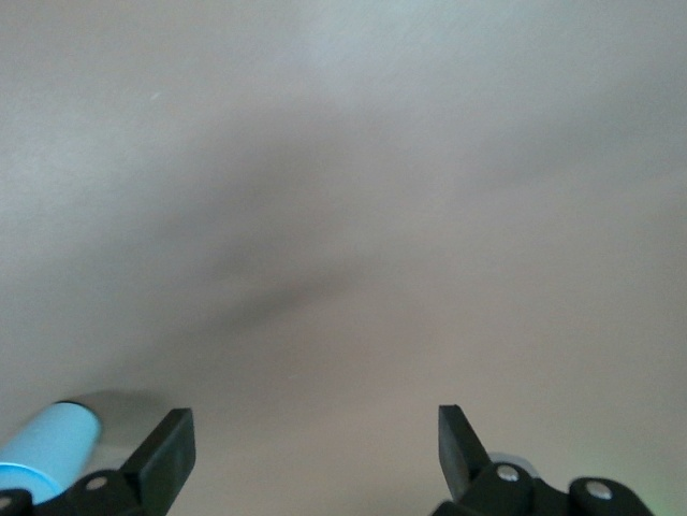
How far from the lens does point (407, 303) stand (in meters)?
0.38

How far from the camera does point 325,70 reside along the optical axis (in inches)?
11.89

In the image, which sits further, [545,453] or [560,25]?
[545,453]

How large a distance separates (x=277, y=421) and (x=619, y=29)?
1.488ft

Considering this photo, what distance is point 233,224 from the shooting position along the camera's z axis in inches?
13.71

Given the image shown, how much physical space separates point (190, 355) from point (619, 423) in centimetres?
46.1

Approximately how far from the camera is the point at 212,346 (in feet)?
1.30

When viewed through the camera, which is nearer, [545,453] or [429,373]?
[429,373]

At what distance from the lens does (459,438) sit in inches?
4.87

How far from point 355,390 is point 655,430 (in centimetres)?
33.8

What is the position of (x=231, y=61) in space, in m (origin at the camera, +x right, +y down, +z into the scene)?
(-0.083, -0.143, 0.298)

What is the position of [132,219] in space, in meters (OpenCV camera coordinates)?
(-0.178, -0.033, 0.345)

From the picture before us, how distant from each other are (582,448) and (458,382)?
7.13 inches

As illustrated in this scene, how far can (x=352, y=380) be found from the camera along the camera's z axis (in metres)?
0.42

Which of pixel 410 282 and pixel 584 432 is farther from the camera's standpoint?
pixel 584 432

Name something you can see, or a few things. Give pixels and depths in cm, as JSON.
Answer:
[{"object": "blue cup", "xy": [48, 446], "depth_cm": 36.1}]

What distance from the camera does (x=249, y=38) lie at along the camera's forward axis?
0.29 m

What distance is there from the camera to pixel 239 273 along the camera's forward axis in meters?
0.37
